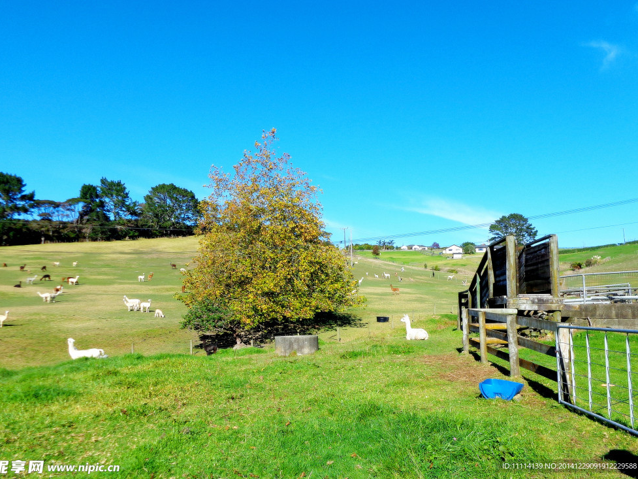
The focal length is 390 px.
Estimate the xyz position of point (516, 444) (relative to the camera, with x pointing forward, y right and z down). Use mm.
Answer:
(5839, 2983, 3098)

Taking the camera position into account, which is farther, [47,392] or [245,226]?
[245,226]

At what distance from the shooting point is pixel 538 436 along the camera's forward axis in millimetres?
6304

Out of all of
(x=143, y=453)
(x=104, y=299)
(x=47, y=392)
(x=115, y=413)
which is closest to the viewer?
(x=143, y=453)

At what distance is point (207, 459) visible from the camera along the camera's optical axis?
6.46m

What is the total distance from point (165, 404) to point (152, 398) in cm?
87

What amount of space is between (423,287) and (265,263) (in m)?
48.5

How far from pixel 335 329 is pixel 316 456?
92.4ft

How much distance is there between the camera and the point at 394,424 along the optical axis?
281 inches

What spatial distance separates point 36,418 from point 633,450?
11.3 meters

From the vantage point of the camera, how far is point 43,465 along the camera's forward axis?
6343 mm

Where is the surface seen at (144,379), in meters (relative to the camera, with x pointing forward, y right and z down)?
(12.33, -5.61, 4.52)

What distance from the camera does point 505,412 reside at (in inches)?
298

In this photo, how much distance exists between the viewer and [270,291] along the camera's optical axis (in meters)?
28.5

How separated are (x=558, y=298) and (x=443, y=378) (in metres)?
3.66

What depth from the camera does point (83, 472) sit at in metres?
6.08

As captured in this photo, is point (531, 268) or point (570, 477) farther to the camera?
point (531, 268)

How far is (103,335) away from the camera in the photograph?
2874 centimetres

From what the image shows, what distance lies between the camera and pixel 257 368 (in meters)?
14.4

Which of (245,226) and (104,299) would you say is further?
(104,299)

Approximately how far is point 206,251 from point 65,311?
17681 millimetres

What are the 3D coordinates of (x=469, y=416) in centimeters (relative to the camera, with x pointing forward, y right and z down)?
(721, 281, 331)

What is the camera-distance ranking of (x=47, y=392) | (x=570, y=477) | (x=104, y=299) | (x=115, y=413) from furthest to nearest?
(x=104, y=299), (x=47, y=392), (x=115, y=413), (x=570, y=477)
